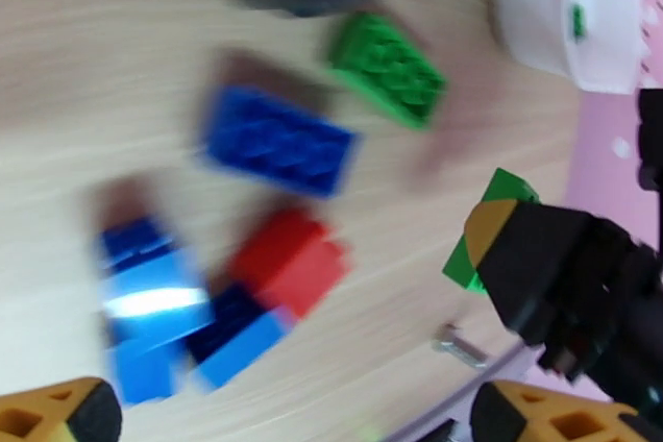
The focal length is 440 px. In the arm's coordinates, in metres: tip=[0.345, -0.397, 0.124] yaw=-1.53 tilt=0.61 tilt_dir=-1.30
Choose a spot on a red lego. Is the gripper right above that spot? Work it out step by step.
Red lego: at (290, 263)
Spot straight below the gripper: (173, 267)
Gap right in the image ≈ 0.051 m
Gap up in the image ≈ -0.012 m
Image right, in the arm's axes = (cos(yaw), sin(yaw)) = (cos(-1.53), sin(-1.53)) = (0.041, -0.999)
Image up, in the arm's axes = (-sin(yaw), cos(yaw)) = (0.999, 0.041)
Move = gap right × image right + gap up × image up = 0.051 × (0.041, -0.999) + (-0.012) × (0.999, 0.041) = (-0.010, -0.051) m
New position = tip + move = (0.345, -0.397) + (-0.010, -0.051) = (0.335, -0.448) m
Length of the move = √((-0.010)² + (-0.051)²) = 0.052 m
Lined up (within 0.02 m)? 0.052 ≥ 0.02, so no
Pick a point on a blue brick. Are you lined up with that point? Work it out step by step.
Blue brick: at (258, 136)
Spot straight below the gripper: (173, 267)
Gap right in the image ≈ 0.044 m
Gap up in the image ≈ 0.040 m
Image right, in the arm's axes = (cos(yaw), sin(yaw)) = (cos(-1.53), sin(-1.53)) = (0.041, -0.999)
Image up, in the arm's axes = (-sin(yaw), cos(yaw)) = (0.999, 0.041)
Move = gap right × image right + gap up × image up = 0.044 × (0.041, -0.999) + 0.040 × (0.999, 0.041) = (0.042, -0.042) m
New position = tip + move = (0.345, -0.397) + (0.042, -0.042) = (0.387, -0.439) m
Length of the move = √(0.042² + (-0.042)²) = 0.059 m
Lined up (within 0.02 m)? 0.059 ≥ 0.02, so no
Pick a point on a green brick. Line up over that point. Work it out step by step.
Green brick: at (373, 58)
Spot straight below the gripper: (173, 267)
Gap right in the image ≈ 0.103 m
Gap up in the image ≈ 0.070 m
Image right, in the arm's axes = (cos(yaw), sin(yaw)) = (cos(-1.53), sin(-1.53)) = (0.041, -0.999)
Image up, in the arm's axes = (-sin(yaw), cos(yaw)) = (0.999, 0.041)
Move = gap right × image right + gap up × image up = 0.103 × (0.041, -0.999) + 0.070 × (0.999, 0.041) = (0.074, -0.100) m
New position = tip + move = (0.345, -0.397) + (0.074, -0.100) = (0.419, -0.497) m
Length of the move = √(0.074² + (-0.100)²) = 0.124 m
Lined up before moving (within 0.02 m)? 0.124 ≥ 0.02, so no
